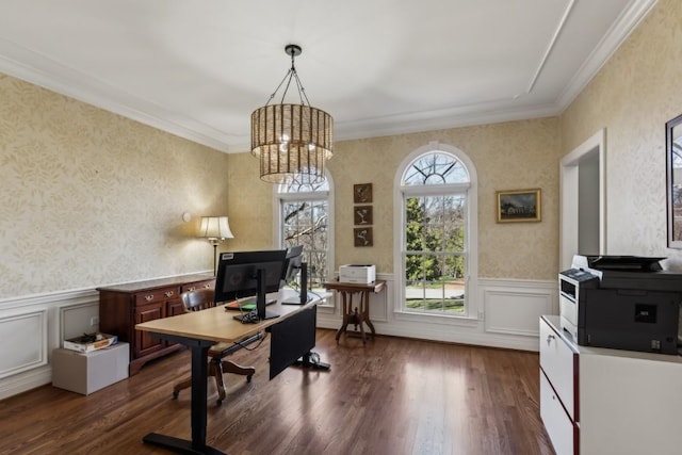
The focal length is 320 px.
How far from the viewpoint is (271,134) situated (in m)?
2.47

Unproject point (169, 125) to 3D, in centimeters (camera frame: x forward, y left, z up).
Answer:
(411, 218, 130)

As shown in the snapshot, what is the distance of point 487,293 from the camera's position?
3.92m

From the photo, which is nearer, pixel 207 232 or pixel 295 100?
pixel 295 100

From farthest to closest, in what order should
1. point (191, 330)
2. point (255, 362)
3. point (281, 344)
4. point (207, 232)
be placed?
point (207, 232)
point (255, 362)
point (281, 344)
point (191, 330)

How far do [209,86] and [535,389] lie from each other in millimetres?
4170

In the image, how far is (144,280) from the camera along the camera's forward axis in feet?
12.3

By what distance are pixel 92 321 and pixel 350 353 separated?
2709 mm

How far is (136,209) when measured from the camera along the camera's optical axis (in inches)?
147

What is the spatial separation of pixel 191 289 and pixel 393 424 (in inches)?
105

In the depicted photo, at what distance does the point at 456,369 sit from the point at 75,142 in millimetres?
4388

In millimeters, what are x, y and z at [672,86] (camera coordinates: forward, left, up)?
(1749, -1800, 763)

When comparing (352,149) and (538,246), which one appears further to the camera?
(352,149)

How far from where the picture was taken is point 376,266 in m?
4.36

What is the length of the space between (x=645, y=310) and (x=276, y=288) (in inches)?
90.3

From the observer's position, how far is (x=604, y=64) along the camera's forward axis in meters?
2.58

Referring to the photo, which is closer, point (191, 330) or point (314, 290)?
point (191, 330)

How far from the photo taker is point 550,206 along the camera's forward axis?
369cm

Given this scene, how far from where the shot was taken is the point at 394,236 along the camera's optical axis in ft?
14.0

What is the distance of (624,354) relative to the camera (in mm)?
1541

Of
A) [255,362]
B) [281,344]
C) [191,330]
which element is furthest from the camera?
[255,362]

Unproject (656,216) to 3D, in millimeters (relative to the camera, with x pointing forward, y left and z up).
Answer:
(1896, -1858, 63)

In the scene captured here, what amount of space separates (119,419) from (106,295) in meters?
1.33
